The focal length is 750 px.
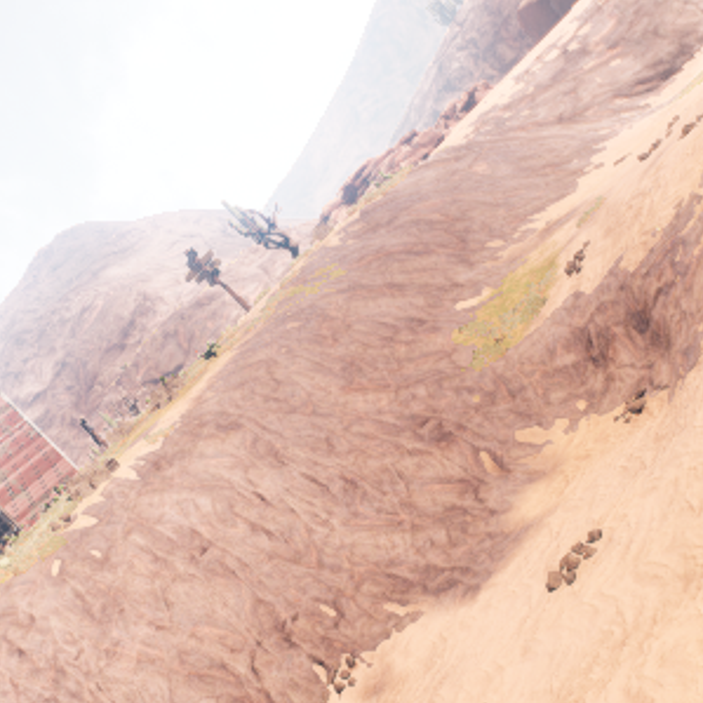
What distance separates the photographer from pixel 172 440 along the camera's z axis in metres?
15.2

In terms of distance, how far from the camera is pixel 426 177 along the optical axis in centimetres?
2265

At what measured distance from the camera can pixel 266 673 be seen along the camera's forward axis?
10.7 meters

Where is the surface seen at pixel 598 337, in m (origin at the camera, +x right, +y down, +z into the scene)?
(3.56, -0.14, 11.92)

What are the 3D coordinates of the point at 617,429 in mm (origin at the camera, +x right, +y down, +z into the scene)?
(3493, 1110, 10725)

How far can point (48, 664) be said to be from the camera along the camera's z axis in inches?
435

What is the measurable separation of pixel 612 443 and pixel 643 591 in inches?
164

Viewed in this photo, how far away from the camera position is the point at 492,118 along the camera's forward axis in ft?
108

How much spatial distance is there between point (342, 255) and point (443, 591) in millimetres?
11796

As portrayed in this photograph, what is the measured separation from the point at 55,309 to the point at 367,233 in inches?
2040

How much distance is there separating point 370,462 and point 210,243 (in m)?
58.7

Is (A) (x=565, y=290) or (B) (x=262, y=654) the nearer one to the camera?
(B) (x=262, y=654)

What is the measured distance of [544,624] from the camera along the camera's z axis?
7.47 metres

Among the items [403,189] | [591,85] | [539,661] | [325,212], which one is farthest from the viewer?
[325,212]

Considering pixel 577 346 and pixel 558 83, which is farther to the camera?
pixel 558 83

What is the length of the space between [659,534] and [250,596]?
22.4ft

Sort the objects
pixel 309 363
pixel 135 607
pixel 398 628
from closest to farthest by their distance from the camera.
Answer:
pixel 398 628
pixel 135 607
pixel 309 363

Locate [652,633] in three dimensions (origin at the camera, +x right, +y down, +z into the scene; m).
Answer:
(2.21, 2.14, 5.82)

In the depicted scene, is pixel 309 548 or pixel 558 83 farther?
pixel 558 83

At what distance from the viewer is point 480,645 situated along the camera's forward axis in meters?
8.24

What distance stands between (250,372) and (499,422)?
19.4 ft

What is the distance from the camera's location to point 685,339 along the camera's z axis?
9365mm

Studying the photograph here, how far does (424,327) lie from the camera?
16105 millimetres
